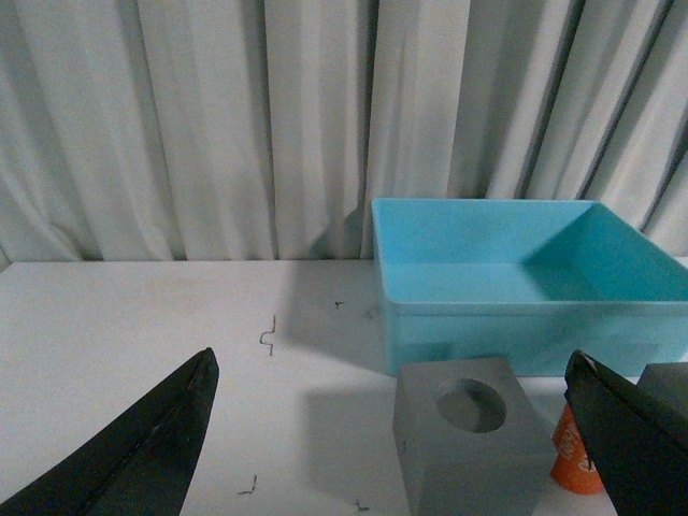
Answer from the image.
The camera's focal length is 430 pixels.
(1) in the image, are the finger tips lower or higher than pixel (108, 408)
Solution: higher
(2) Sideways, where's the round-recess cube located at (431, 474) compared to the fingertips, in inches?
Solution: right: 1.8
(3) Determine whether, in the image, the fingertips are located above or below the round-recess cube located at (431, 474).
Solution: above
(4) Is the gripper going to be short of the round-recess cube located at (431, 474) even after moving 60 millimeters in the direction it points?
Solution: yes
